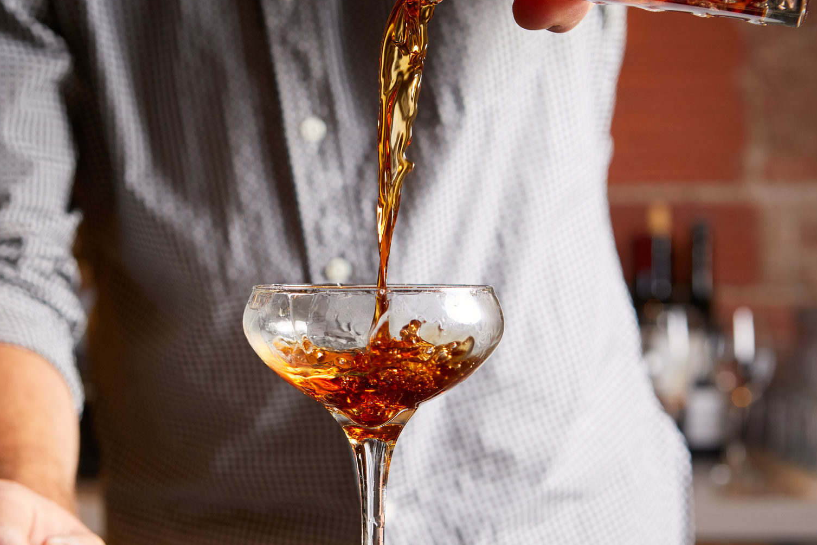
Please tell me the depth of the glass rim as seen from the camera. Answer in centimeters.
I'd estimate 70 cm.
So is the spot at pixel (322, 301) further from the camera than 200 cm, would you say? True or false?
False.
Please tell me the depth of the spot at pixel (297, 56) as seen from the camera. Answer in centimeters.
The depth is 98 cm.
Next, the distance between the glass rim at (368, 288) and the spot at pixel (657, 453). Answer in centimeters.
~41 cm
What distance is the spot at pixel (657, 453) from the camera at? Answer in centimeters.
The camera is 106 cm from the spot at pixel (657, 453).
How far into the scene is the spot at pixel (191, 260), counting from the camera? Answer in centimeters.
I'd say 99 cm.
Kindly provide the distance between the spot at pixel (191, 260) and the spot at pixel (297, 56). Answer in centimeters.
Close to 13 cm.
